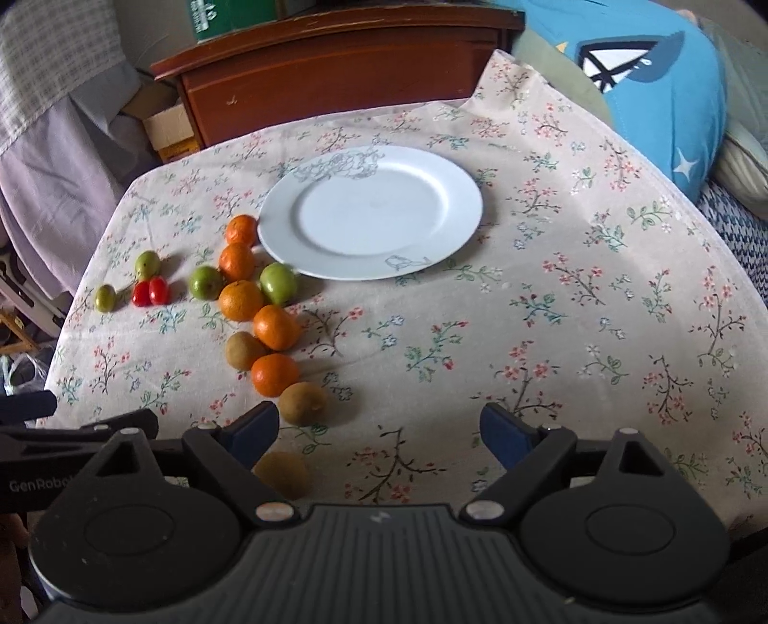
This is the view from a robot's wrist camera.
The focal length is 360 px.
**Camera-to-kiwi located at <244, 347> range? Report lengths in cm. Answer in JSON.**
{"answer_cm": 22.1}

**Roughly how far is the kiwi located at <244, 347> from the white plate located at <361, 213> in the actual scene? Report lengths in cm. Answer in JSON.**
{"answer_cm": 16.6}

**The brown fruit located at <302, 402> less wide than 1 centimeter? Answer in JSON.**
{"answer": false}

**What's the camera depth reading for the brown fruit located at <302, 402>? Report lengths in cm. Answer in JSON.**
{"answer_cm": 19.4}

